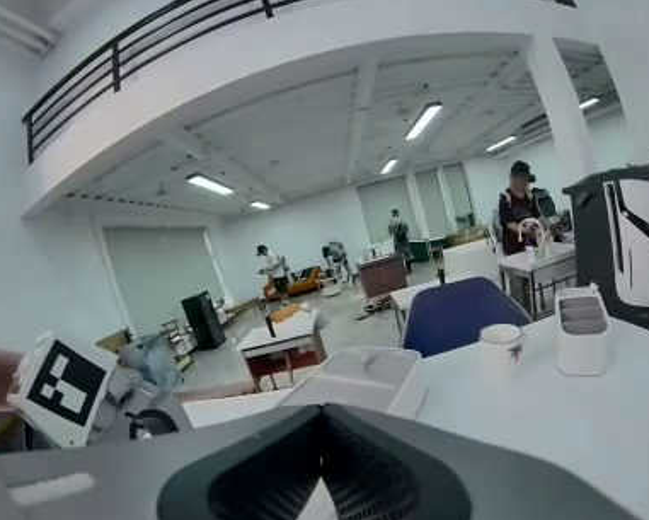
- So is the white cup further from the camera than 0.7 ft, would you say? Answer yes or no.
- Yes
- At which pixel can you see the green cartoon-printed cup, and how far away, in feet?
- Not in frame
